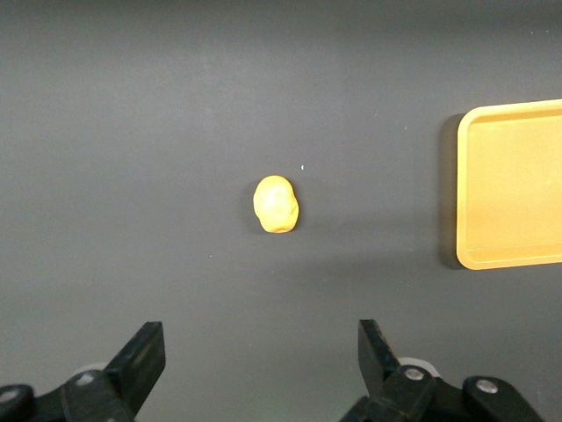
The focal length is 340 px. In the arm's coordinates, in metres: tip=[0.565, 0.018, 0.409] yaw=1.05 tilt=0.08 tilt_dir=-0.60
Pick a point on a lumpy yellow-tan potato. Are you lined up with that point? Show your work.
Lumpy yellow-tan potato: pixel (276, 206)
Where the gripper would land: (278, 214)
Offset right in the picture ≈ -0.003 m
Offset up in the picture ≈ 0.013 m
Picture right, in the arm's axes = (cos(yaw), sin(yaw)) = (cos(1.05), sin(1.05)) = (0.498, 0.867)
Picture up, in the arm's axes = (-sin(yaw), cos(yaw)) = (-0.867, 0.498)
Move = offset right × picture right + offset up × picture up = -0.003 × (0.498, 0.867) + 0.013 × (-0.867, 0.498) = (-0.013, 0.004) m
Target = tip + move = (0.565, 0.018) + (-0.013, 0.004) = (0.552, 0.022) m
Length of the move = √((-0.013)² + 0.004²) = 0.014 m
Lined up (within 0.02 m)? 0.014 < 0.02, so yes
